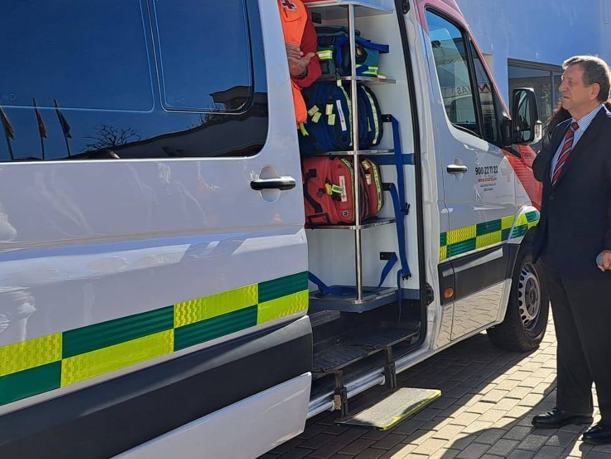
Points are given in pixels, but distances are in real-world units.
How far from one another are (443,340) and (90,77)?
2.65 metres

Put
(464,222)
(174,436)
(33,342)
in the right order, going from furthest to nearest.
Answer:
(464,222), (174,436), (33,342)

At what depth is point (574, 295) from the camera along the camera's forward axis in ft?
12.9

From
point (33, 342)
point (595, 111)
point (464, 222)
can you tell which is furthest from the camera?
point (464, 222)

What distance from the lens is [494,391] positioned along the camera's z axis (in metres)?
4.84

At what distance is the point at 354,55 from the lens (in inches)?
158

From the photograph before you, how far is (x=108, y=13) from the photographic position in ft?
7.79

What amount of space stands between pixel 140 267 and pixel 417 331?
218 centimetres

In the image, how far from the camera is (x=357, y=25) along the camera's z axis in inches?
170

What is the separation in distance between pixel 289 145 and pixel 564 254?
64.9 inches

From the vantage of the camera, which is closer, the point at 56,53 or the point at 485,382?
the point at 56,53

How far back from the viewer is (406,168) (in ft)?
14.0

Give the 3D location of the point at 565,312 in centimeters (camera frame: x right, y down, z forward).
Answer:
(130, 42, 414)

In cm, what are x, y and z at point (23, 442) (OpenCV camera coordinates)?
(-66, 50, 211)

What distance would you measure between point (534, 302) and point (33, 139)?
4.21 meters

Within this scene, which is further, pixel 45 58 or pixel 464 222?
pixel 464 222

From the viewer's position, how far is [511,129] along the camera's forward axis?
16.7 feet

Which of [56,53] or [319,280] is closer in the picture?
[56,53]

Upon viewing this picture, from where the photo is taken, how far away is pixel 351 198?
4.18 meters

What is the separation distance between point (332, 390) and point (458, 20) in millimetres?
2377

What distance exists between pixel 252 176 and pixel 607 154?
1854 millimetres

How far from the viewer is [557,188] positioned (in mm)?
3954

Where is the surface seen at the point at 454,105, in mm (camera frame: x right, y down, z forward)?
(846, -700, 4637)
